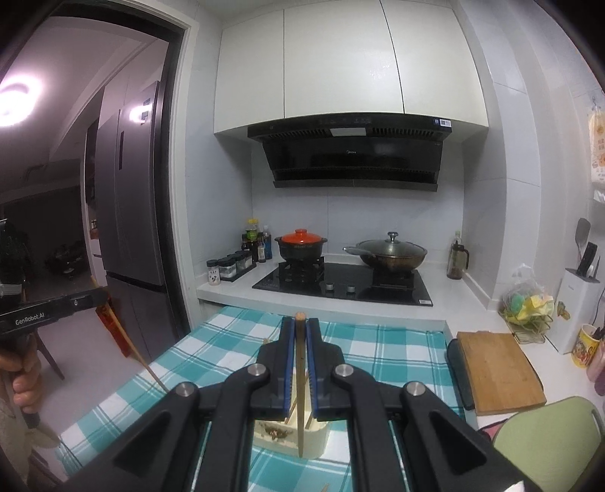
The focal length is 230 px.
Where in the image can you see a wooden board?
(495, 371)

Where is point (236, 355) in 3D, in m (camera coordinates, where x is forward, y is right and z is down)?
(0.642, -0.186, 0.281)

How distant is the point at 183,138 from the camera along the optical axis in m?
0.788

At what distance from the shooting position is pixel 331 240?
4.362 ft

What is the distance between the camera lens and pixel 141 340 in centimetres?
128.3

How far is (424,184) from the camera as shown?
100.3cm

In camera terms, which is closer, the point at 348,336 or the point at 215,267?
the point at 348,336

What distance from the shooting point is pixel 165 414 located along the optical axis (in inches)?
1.98

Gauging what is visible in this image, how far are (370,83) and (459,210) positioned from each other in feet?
2.652

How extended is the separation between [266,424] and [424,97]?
43.78 inches

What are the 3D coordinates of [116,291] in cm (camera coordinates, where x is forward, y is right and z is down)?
(125.3, -128.0, 21.1)

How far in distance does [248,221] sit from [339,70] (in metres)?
0.946

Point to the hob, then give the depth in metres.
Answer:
[340,282], 1.021 metres

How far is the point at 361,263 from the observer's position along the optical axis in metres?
1.269

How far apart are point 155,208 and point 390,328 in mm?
1048

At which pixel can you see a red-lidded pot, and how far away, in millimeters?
(301, 242), 1031 millimeters

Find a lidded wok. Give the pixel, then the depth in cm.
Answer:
[391,251], 88.9 cm

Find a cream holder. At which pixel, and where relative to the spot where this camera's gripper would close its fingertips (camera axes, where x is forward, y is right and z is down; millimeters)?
(287, 435), offset (172, -20, 244)

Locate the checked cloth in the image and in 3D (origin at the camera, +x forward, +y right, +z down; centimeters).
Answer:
[362, 340], at (69.3, 20.4, 25.1)

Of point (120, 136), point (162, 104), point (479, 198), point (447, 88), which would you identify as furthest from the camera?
point (120, 136)

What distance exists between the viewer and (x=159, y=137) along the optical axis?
29.47 inches

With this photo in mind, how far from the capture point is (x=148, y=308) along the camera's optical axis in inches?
43.84

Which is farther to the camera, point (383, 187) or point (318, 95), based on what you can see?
point (383, 187)
